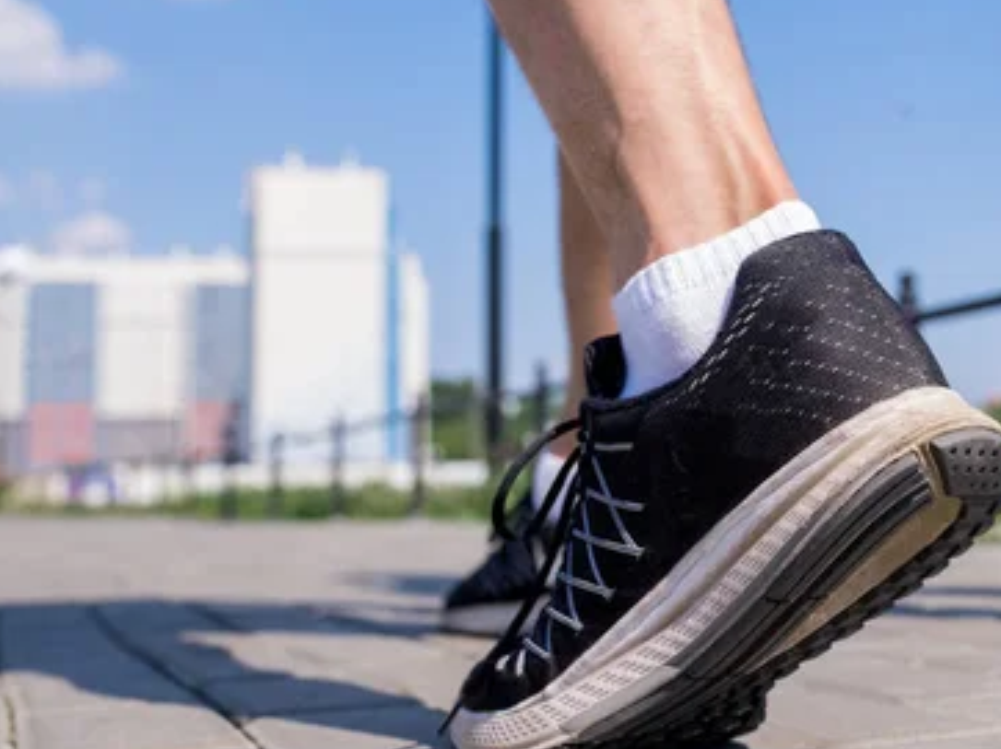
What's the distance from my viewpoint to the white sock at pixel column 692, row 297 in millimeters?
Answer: 1071
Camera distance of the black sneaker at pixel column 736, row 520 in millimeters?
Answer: 1033
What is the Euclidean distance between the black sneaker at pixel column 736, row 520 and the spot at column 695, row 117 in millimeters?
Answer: 194
